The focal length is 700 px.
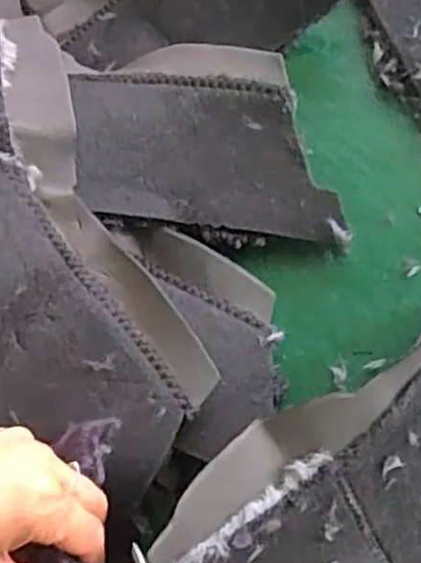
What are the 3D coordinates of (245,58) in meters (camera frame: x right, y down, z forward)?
(0.024, -0.152, 0.478)

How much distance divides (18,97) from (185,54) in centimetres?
11.9

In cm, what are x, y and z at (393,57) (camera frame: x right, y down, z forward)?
(13.4, -16.5, 50.8)

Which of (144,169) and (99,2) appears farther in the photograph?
(99,2)

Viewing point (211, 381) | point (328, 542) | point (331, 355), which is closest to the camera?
point (328, 542)

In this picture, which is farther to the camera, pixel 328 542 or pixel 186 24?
pixel 186 24

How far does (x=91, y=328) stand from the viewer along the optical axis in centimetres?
41.7

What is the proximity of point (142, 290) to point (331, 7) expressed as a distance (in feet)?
0.846

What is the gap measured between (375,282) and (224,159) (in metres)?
0.133

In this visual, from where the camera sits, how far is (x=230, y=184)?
47.1cm

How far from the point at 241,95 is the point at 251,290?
0.433 ft

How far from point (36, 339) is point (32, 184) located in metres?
0.092

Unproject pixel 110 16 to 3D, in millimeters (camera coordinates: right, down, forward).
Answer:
(-72, -191, 513)

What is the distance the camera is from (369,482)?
1.237 ft

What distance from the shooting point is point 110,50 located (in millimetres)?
511

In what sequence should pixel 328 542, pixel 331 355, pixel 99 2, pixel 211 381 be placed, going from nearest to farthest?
pixel 328 542 → pixel 211 381 → pixel 331 355 → pixel 99 2

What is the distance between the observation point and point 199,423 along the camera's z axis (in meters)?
0.426

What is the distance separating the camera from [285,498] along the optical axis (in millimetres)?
363

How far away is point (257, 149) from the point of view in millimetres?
473

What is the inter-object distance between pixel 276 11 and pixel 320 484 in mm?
333

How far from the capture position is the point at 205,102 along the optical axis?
0.474 meters

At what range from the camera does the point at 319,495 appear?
36.8 cm
